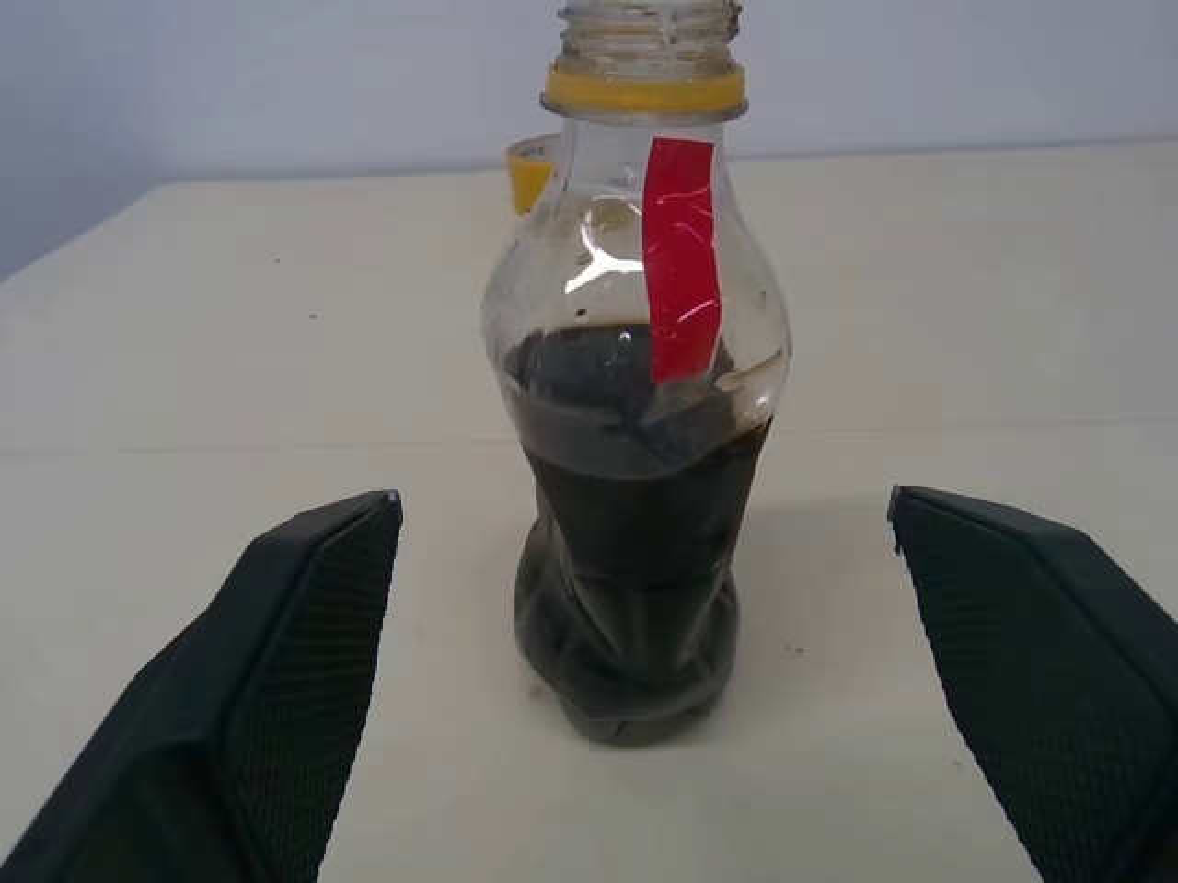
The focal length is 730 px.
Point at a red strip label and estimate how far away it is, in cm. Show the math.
Position in the image: (676, 197)
Opposite edges: (675, 139), (687, 378)
Size in pixels = √((687 - 675)² + (378 - 139)²) = 239 px
Actual size ≈ 3.6 cm
Distance = focal length · actual size / size in pixels = 730 · 3.6 / 239 = 11.0 cm
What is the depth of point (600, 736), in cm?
18.3
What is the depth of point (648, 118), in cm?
10.5
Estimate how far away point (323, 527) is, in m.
0.080
